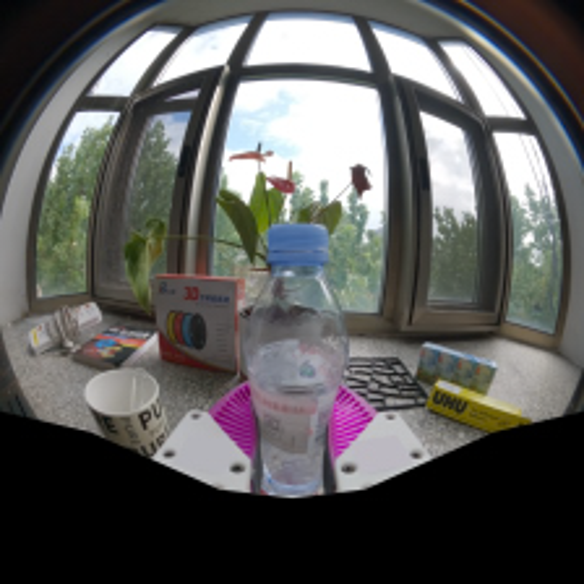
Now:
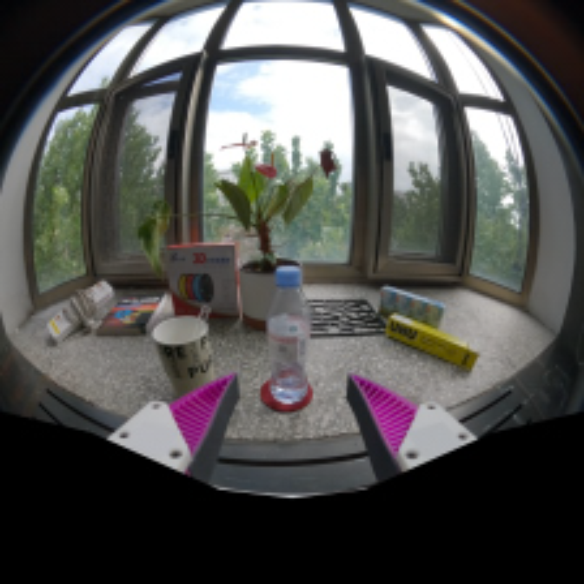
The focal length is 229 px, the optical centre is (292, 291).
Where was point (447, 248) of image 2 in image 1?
[484, 294]
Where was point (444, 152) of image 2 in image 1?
[479, 184]
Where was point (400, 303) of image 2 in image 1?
[444, 365]
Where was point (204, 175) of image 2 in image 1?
[217, 201]
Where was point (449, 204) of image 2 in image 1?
[487, 243]
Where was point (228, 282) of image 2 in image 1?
[224, 328]
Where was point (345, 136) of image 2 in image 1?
[376, 164]
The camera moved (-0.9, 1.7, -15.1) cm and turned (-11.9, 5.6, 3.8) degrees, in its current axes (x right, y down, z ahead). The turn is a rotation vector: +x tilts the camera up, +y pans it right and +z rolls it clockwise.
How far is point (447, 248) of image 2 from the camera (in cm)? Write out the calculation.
In image 1: (484, 294)
Lens distortion: too large to triangulate
Estimated depth ≈ 94.5 cm
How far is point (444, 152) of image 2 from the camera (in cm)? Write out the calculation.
In image 1: (479, 184)
Lens distortion: too large to triangulate
Estimated depth ≈ 77.9 cm
